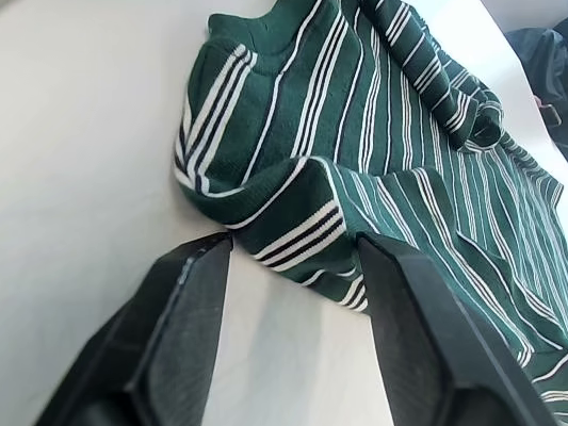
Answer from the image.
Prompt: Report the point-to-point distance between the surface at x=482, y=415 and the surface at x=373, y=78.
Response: 212 mm

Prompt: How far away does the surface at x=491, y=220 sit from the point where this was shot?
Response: 254 mm

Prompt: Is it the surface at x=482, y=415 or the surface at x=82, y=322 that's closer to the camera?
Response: the surface at x=482, y=415

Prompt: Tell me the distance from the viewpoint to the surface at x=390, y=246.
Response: 80 mm

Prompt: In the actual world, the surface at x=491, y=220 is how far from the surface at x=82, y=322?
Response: 277 mm

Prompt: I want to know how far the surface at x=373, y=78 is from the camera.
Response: 221 mm

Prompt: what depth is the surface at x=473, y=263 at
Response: 192 mm

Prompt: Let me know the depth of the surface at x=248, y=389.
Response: 92 mm

